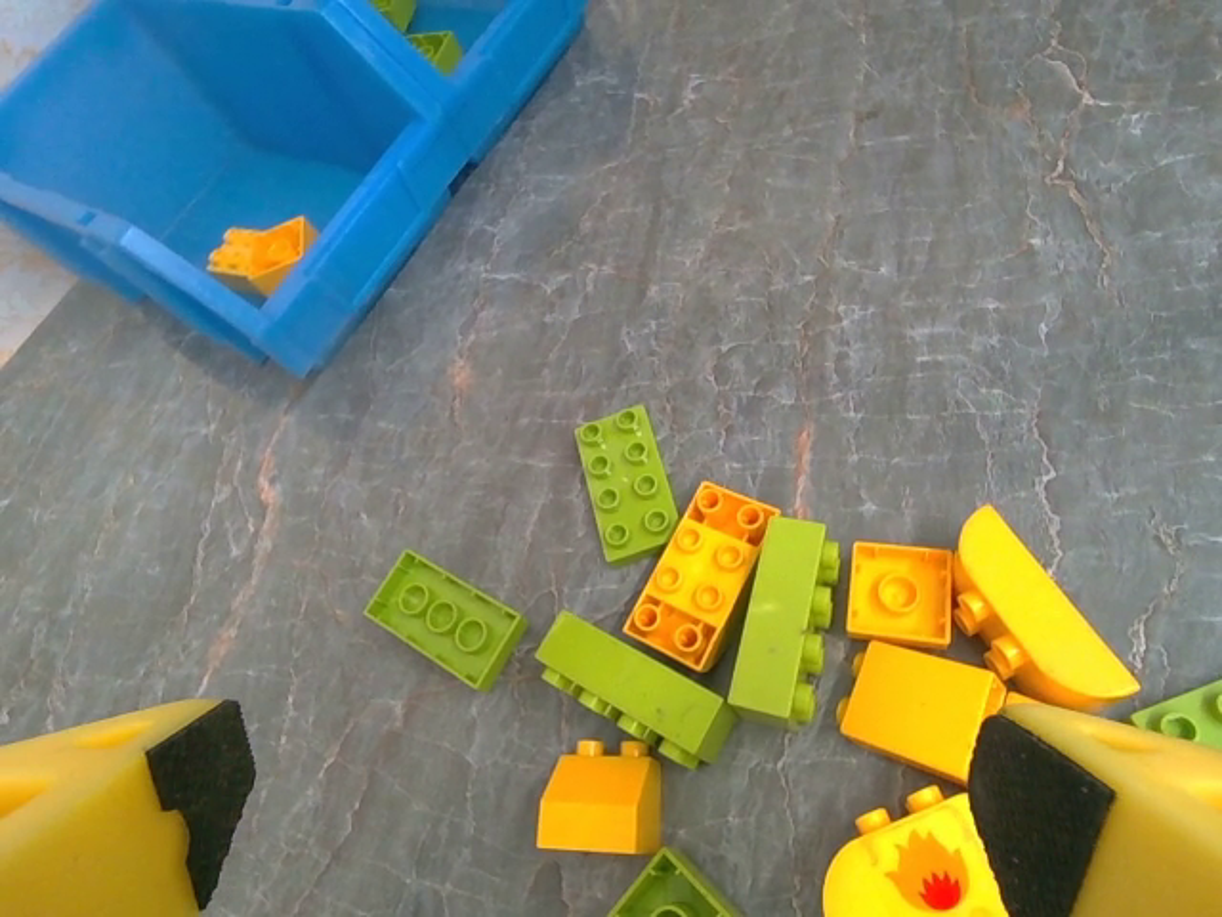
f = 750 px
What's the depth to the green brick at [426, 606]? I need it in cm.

30cm

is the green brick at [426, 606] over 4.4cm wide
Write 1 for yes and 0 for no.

0

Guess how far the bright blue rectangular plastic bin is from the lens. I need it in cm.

48cm

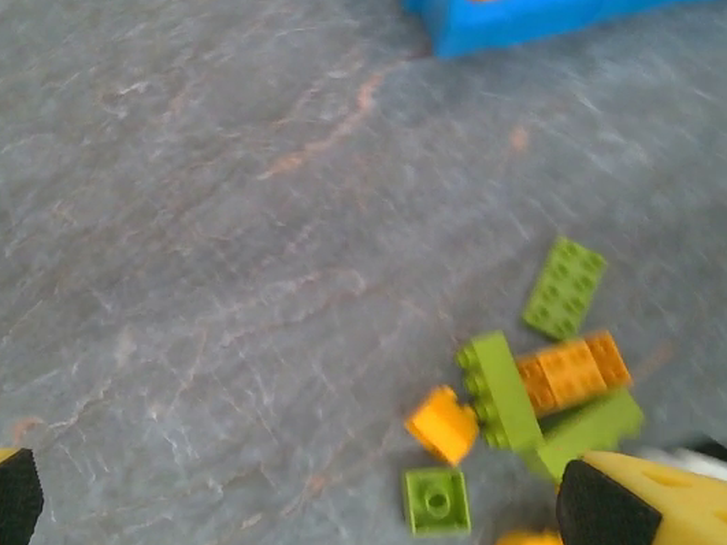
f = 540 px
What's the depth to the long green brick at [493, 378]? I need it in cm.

30cm

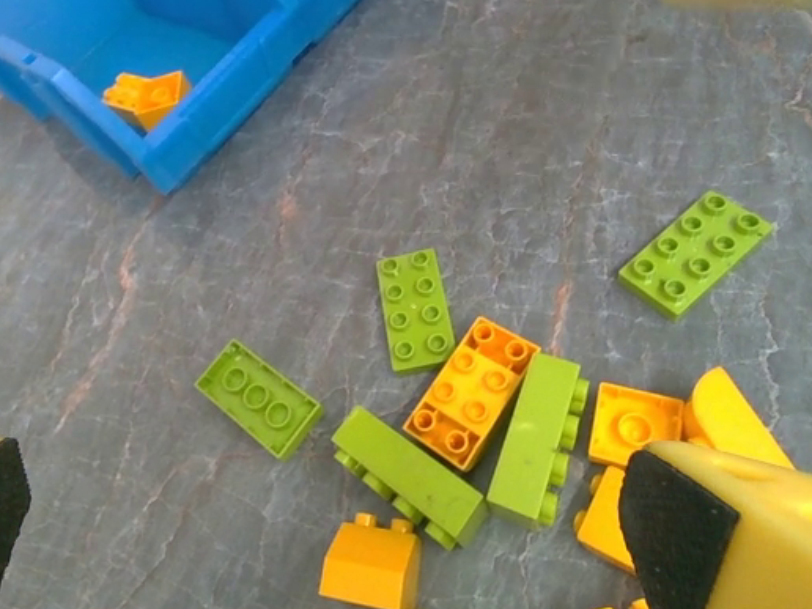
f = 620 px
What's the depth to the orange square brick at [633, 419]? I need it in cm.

25cm

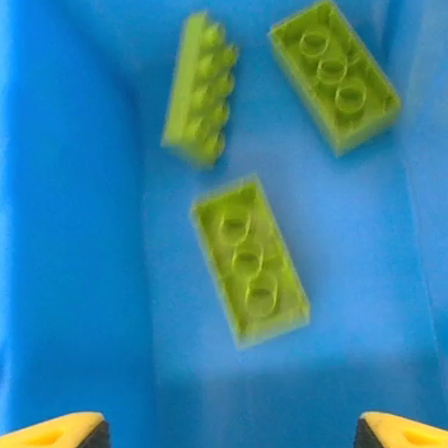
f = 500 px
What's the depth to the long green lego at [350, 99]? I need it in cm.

22cm

